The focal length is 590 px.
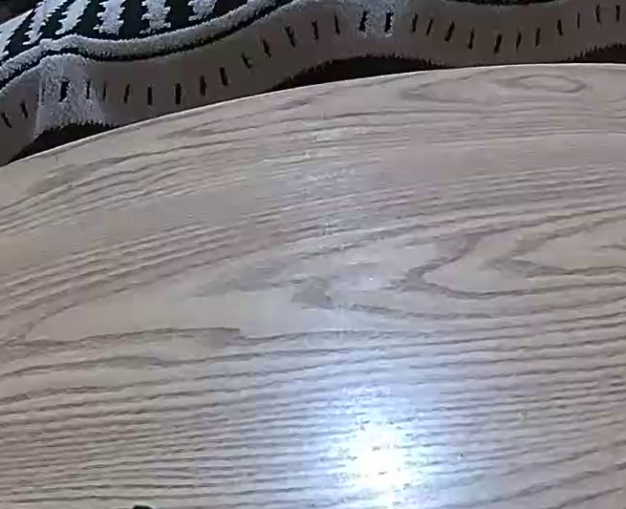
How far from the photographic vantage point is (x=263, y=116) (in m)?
0.357

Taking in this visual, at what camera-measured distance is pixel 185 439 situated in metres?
0.177

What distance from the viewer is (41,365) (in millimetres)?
218

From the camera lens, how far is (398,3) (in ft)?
2.237

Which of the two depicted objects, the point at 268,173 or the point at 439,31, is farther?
the point at 439,31

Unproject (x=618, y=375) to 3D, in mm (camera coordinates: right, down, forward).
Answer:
(96, 37, 165)

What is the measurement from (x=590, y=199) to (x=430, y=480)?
0.511ft

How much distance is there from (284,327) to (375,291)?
0.036 metres

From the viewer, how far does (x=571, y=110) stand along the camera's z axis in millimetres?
311

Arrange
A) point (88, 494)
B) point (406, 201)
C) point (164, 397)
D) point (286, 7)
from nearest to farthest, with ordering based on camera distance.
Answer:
point (88, 494)
point (164, 397)
point (406, 201)
point (286, 7)

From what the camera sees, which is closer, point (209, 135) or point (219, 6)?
point (209, 135)

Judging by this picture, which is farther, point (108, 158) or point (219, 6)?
point (219, 6)

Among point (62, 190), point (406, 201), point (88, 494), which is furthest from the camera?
point (62, 190)

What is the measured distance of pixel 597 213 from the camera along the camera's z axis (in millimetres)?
232

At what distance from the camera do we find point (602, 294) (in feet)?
0.637

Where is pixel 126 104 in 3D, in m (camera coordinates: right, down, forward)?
(-0.245, -0.199, 0.723)

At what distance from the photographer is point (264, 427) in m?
0.175

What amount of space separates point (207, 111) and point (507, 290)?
0.825 feet

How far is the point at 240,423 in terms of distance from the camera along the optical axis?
7.01 inches

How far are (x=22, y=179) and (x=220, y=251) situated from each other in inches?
8.08

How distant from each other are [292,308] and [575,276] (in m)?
0.106

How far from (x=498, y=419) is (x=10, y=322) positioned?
8.44 inches

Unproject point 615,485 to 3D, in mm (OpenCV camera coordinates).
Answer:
(82, 62, 136)
